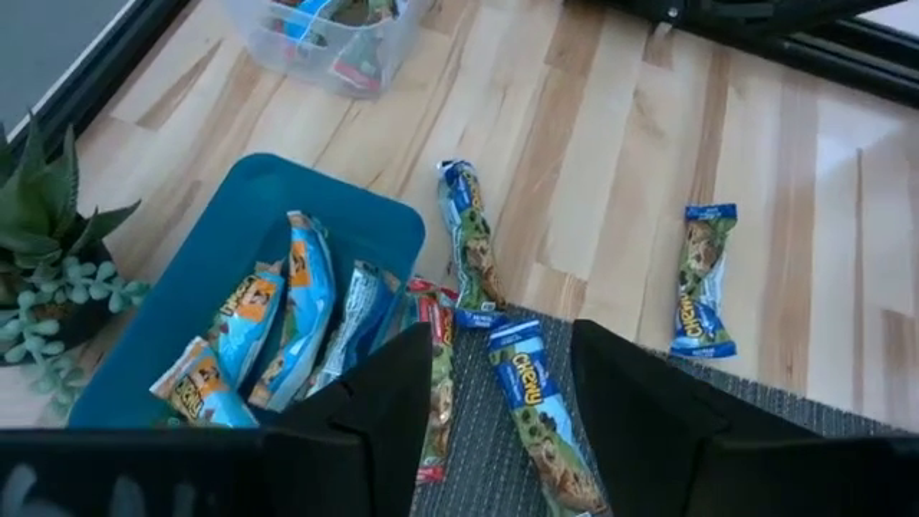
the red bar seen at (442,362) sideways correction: Left: 2.3cm
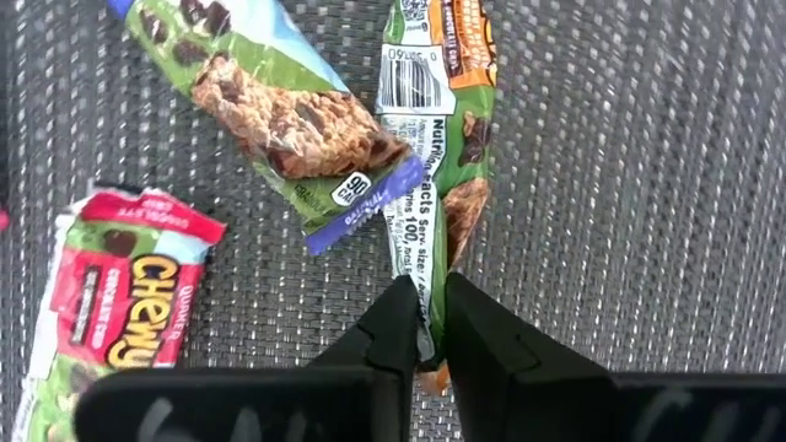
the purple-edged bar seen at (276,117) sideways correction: Left: 4.1cm
